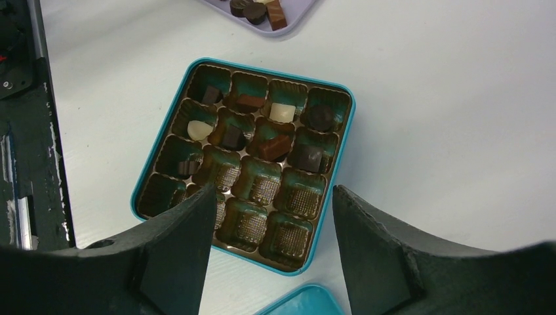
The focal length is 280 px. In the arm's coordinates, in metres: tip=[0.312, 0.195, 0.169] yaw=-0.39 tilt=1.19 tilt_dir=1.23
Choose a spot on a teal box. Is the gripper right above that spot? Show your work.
Teal box: pixel (290, 216)
Going straight down, the gripper lands at: (293, 217)
Error right in the image ≈ -0.003 m
Error up in the image ≈ 0.001 m
Image right, in the arm's axes = (cos(yaw), sin(yaw)) = (cos(-0.39), sin(-0.39)) = (0.925, -0.380)
Image up, in the arm's axes = (-sin(yaw), cos(yaw)) = (0.380, 0.925)
Move = error right × image right + error up × image up = -0.003 × (0.925, -0.380) + 0.001 × (0.380, 0.925) = (-0.002, 0.002) m
Target = tip + move = (0.312, 0.195) + (-0.002, 0.002) = (0.310, 0.197) m
Length of the move = √((-0.002)² + 0.002²) = 0.003 m
Lined up (within 0.02 m)? 0.003 < 0.02, so yes
